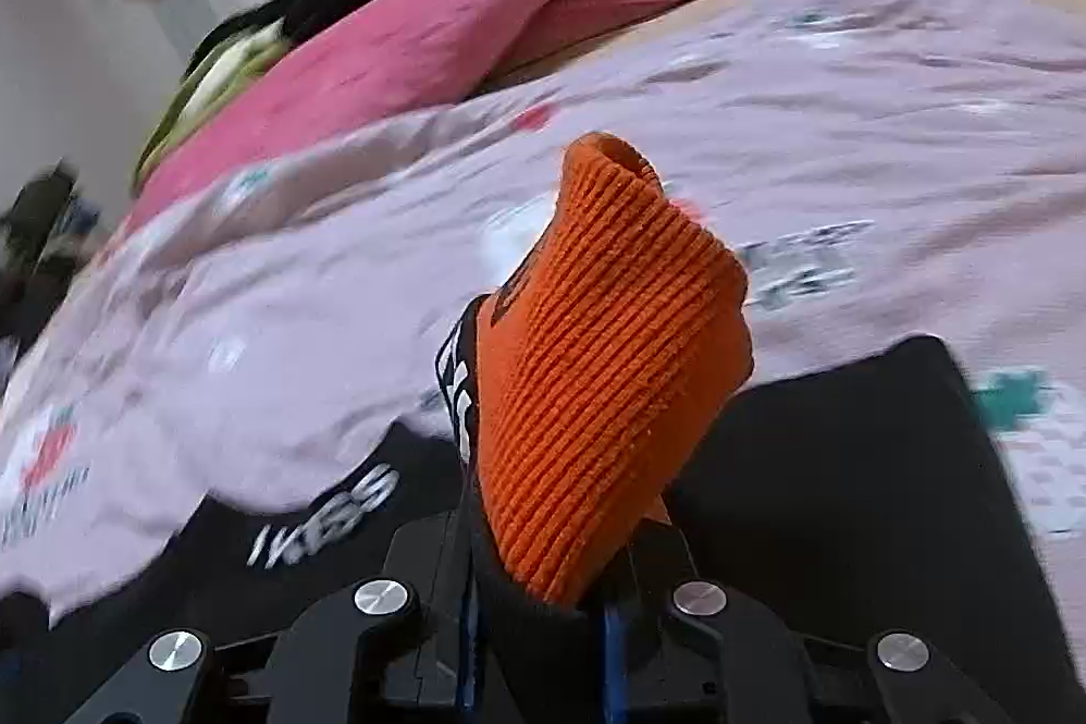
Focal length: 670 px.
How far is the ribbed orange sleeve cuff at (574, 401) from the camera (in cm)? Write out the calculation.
True size ≈ 5.0 cm
Edge pixels: (490, 535), (692, 217)
Apparent size = √((692 − 490)² + (535 − 217)²) = 377 px
Distance from the camera = focal length × true size / apparent size = 670 × 5.0 / 377 = 8.9 cm
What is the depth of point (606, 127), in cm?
53.8
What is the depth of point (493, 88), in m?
0.77
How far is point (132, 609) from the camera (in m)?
0.30
